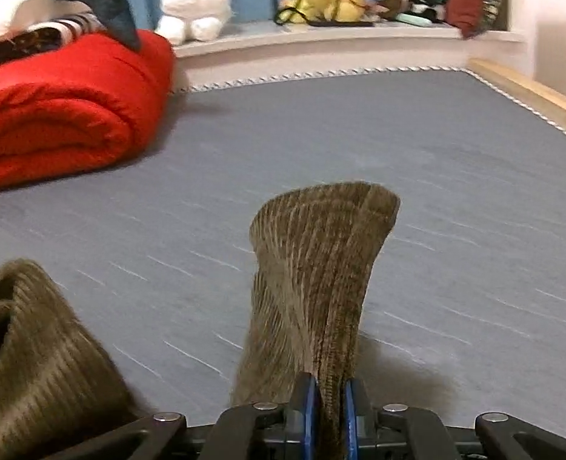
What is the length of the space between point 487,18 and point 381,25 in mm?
324

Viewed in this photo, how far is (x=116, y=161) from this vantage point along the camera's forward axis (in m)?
0.850

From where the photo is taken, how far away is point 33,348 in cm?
28.4

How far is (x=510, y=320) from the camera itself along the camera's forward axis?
35.7 cm

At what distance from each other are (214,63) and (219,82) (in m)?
0.062

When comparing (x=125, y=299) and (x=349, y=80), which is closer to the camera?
(x=125, y=299)

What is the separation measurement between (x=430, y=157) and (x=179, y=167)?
1.398 ft

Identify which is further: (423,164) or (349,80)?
(349,80)

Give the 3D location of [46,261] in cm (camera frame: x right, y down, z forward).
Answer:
(-33.1, 3.5, 56.8)

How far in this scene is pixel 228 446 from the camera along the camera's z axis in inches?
3.02

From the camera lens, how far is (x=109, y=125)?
79.0 centimetres

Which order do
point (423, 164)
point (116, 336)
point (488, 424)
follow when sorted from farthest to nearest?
point (423, 164), point (116, 336), point (488, 424)

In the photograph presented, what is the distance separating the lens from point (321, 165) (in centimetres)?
70.4

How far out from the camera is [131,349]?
0.397 meters

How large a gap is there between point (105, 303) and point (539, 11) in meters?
1.426

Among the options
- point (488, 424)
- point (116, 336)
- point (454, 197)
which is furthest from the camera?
point (454, 197)

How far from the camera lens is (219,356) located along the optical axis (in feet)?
1.232

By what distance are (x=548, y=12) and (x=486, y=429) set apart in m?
1.516

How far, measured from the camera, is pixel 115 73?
2.717 ft

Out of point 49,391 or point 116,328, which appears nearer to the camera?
point 49,391

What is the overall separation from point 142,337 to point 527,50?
1384 mm

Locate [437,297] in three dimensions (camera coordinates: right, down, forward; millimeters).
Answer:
(143, 62, 400)

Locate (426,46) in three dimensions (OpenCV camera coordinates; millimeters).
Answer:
(417, -565, 1236)
